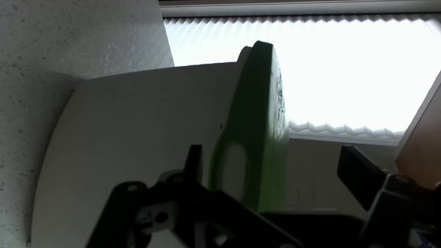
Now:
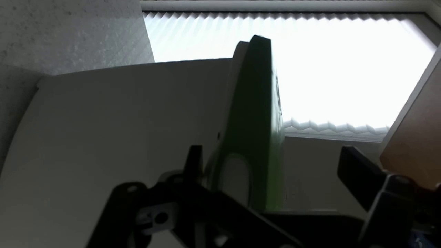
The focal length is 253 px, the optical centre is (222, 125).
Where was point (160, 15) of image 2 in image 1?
[182, 21]
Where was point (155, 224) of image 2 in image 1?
on the gripper
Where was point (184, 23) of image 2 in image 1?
[204, 28]
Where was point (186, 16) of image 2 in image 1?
[206, 21]
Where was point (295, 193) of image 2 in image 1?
[307, 194]
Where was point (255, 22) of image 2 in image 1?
[272, 25]
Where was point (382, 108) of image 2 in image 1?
[402, 111]
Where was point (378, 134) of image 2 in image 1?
[397, 138]
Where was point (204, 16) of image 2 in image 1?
[224, 21]
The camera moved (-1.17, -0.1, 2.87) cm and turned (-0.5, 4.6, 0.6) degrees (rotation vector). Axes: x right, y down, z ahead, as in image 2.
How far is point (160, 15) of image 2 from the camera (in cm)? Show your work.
Match in image 1: (182, 21)
Lens distortion: small
With the camera's turn undone = (182, 21) rotated by (0.5, -4.6, -0.6) degrees = (160, 17)
Parallax in y = 17 - 15 = 2 px, too small to triangulate
Estimated depth ≈ 135.2 cm
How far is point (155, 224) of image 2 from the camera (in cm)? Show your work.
Match in image 1: it moves with the camera, so can't triangulate
Estimated depth ≈ 11.4 cm
